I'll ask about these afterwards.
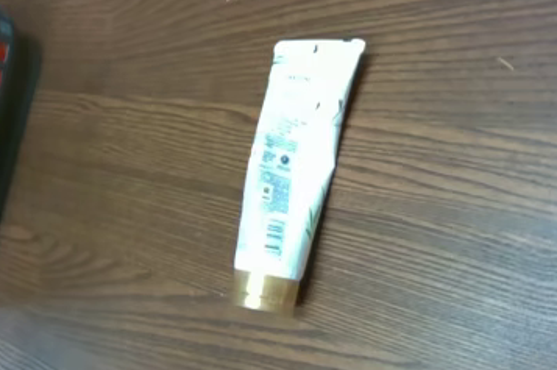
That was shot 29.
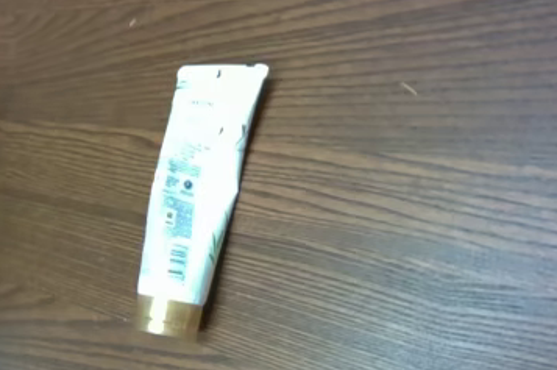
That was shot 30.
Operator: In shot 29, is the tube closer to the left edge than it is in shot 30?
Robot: no
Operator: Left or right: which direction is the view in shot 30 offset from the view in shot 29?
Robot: right
